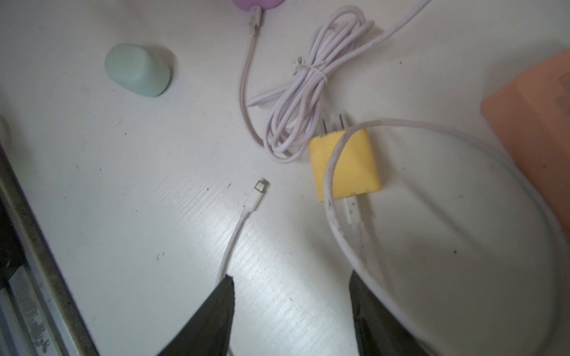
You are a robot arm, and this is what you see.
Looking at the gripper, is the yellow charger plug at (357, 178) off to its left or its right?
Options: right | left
right
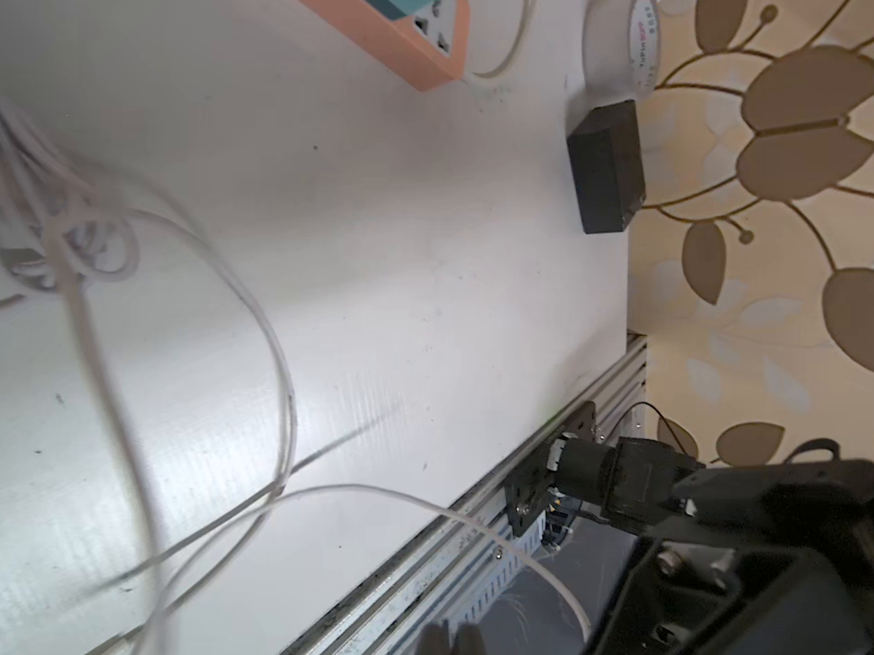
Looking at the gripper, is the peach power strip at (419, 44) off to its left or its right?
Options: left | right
left
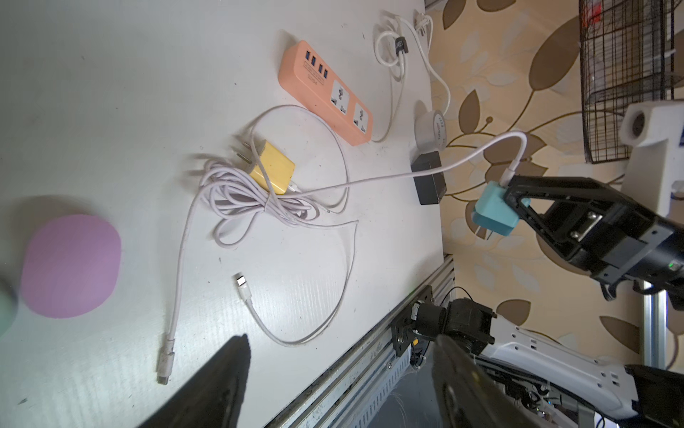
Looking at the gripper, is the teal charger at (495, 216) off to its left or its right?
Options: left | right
right
